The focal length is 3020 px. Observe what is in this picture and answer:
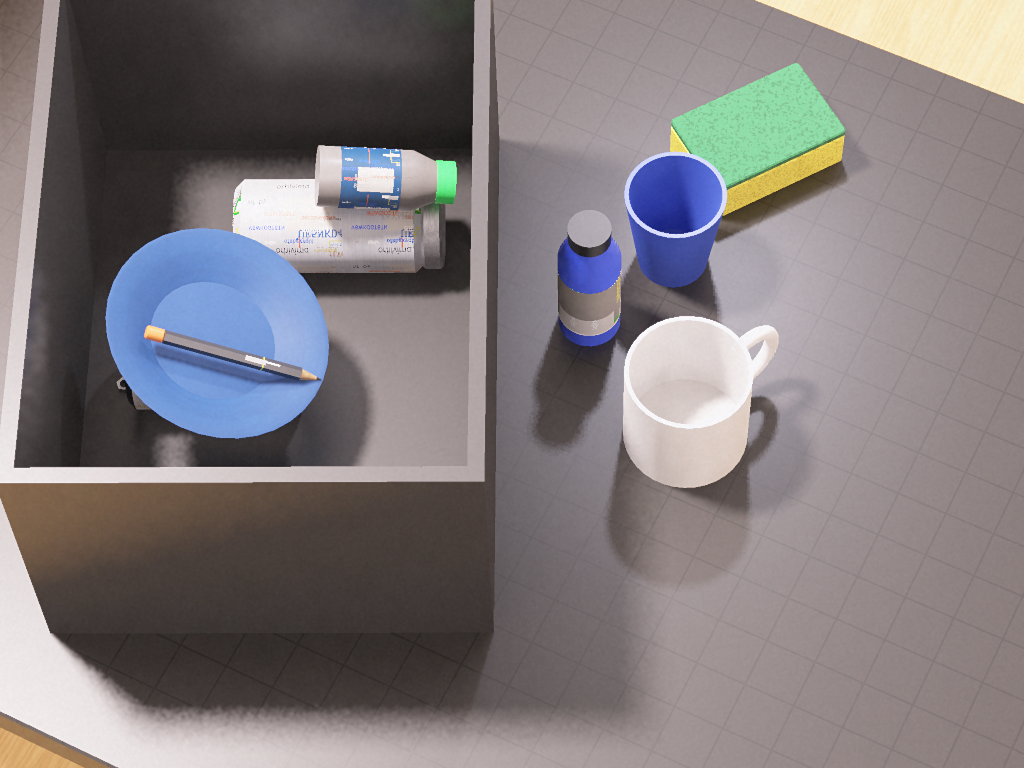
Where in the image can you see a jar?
[337,230]

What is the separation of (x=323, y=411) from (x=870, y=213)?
42.4 cm

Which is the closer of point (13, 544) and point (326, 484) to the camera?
point (326, 484)

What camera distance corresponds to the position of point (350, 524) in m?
1.896

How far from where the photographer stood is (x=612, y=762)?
198.8 centimetres

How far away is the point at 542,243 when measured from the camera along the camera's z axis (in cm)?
218.6

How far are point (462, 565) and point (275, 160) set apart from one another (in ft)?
1.376

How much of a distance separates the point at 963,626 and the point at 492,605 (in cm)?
31.8

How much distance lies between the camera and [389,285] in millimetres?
2168

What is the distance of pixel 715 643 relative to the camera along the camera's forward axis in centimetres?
202.8

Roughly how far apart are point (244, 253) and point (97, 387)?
6.07 inches

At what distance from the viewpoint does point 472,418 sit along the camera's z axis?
1.866 meters

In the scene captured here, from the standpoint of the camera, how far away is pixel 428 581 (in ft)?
6.454

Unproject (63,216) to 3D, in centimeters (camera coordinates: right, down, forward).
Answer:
(-30.3, -11.3, 204.0)

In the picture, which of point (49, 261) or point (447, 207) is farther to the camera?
point (447, 207)

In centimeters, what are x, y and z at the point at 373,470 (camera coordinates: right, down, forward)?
(-8.5, 5.3, 184.9)

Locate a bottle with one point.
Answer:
[381, 179]

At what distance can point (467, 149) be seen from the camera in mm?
2224

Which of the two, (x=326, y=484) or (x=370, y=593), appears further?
(x=370, y=593)
